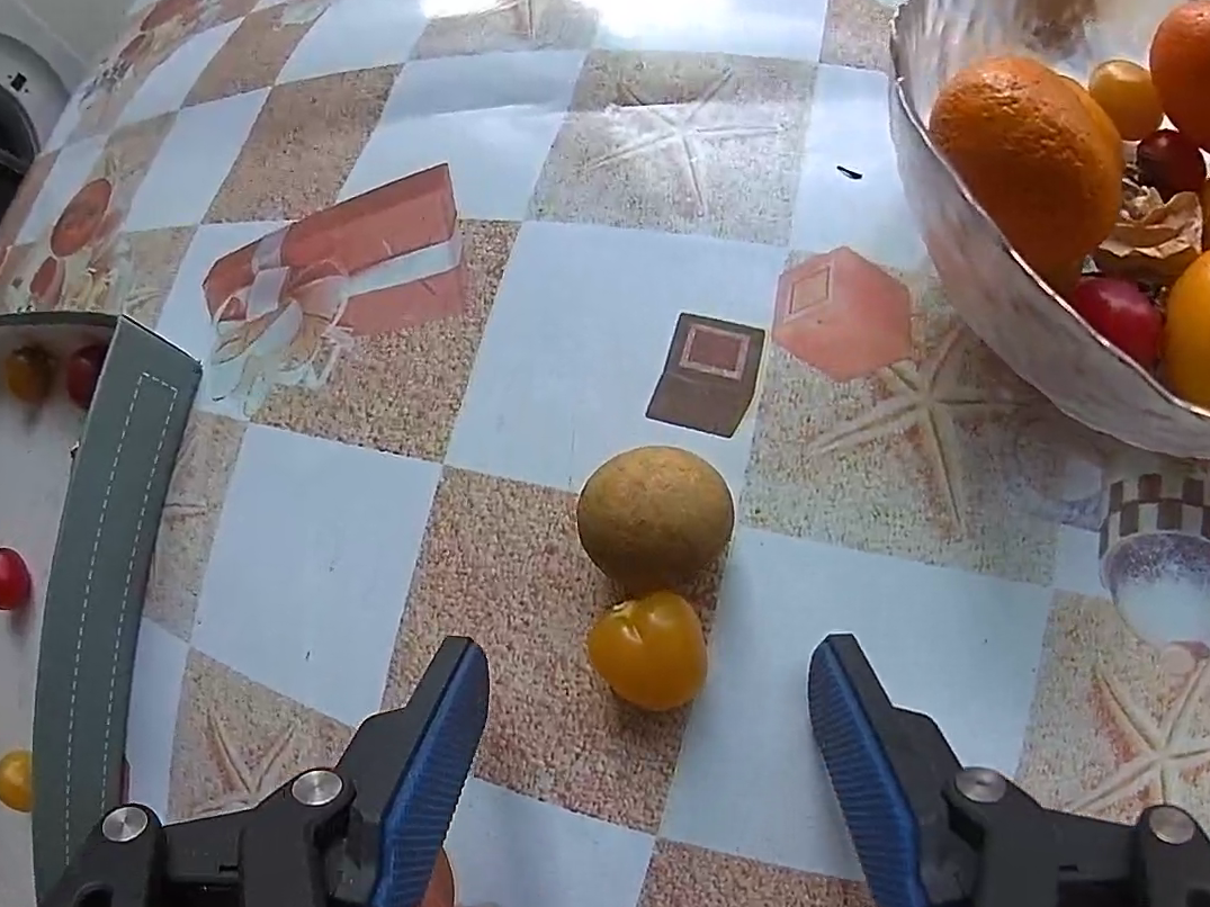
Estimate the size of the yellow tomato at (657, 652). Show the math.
Physical size ~ 1.9 cm
Edges: (598, 673), (703, 636)
Size in pixels = sqrt((703 - 598)**2 + (673 - 636)**2) = 111 px
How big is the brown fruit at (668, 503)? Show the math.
Physical size ~ 2.7 cm
Edges: (596, 564), (712, 467)
Size in pixels = sqrt((712 - 596)**2 + (564 - 467)**2) = 151 px
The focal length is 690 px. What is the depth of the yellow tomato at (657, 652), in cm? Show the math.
Depth = focal length * physical size / size in pixels = 690 * 1.9 / 111 = 11.8 cm
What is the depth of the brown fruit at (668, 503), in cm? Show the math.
Depth = focal length * physical size / size in pixels = 690 * 2.7 / 151 = 12.3 cm
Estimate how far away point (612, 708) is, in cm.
13.1
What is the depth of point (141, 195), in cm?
21.3
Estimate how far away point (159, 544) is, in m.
0.166
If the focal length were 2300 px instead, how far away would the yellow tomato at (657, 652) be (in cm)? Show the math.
Depth = focal length * physical size / size in pixels = 2300 * 1.9 / 111 = 39.4 cm
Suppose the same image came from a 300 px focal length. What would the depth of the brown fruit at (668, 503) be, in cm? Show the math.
Depth = focal length * physical size / size in pixels = 300 * 2.7 / 151 = 5.4 cm
